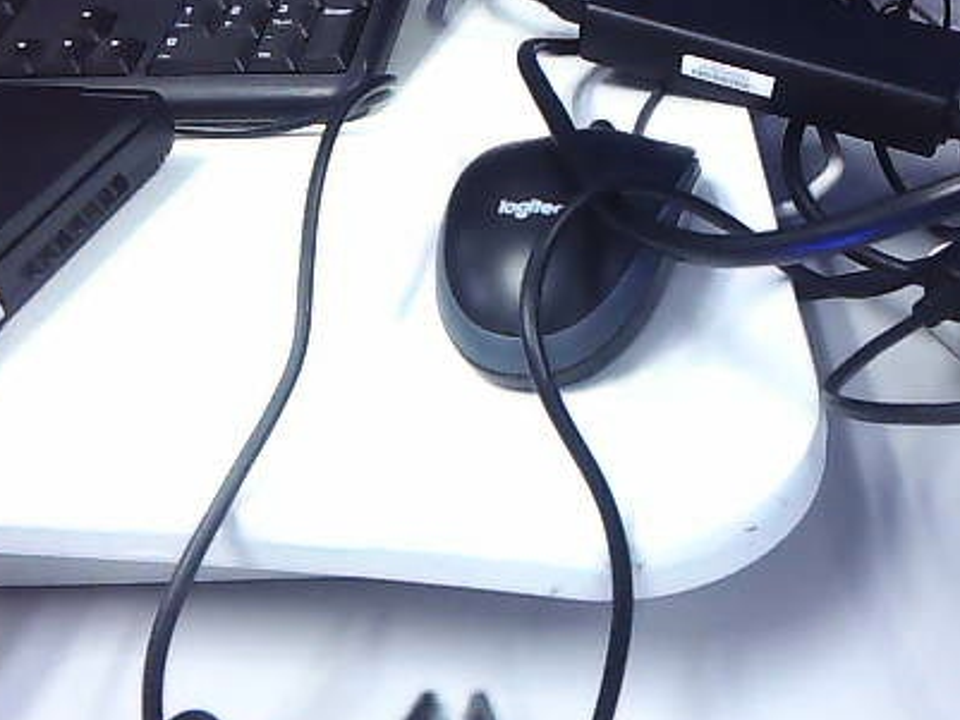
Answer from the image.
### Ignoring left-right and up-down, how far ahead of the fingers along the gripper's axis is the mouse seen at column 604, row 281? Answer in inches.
6in

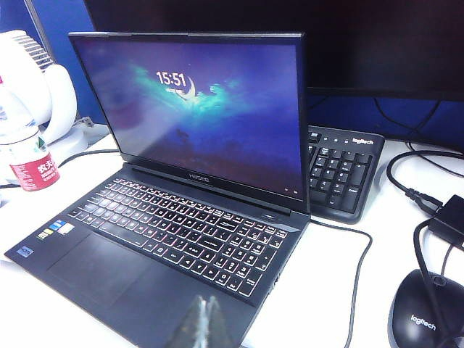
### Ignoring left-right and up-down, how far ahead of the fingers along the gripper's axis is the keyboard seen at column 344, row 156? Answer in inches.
15in

